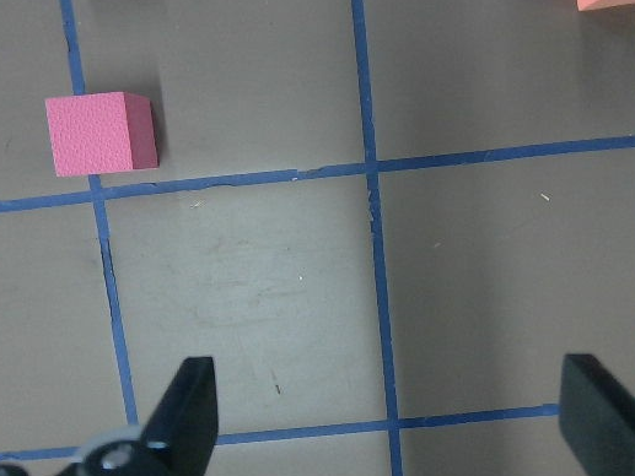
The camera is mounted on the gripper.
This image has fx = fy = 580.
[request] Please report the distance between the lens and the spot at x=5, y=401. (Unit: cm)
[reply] Roughly 55 centimeters from the viewpoint.
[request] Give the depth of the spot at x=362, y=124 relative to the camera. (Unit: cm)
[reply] The camera is 49 centimeters from the spot at x=362, y=124.
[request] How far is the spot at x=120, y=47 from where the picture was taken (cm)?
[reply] I'd estimate 49 centimeters.
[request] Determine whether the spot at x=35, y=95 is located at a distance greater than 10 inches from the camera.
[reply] yes
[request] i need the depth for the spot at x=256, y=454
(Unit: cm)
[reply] That's 55 centimeters.
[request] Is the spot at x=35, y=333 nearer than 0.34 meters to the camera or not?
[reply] no
